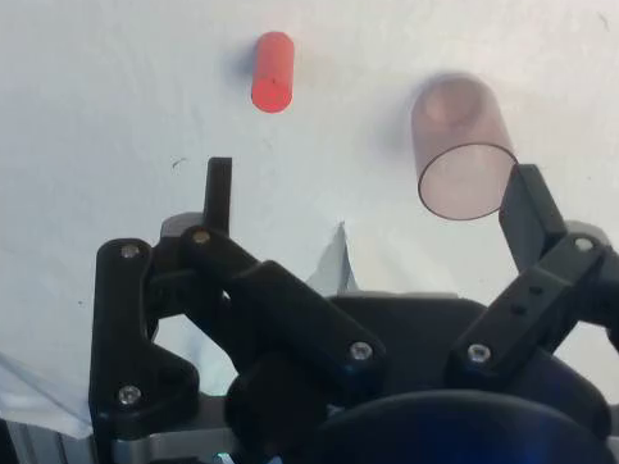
The camera sees the red cylinder @ [273, 73] at a depth of 52.7 cm.
The estimated width of the red cylinder @ [273, 73] is 2.7 cm.
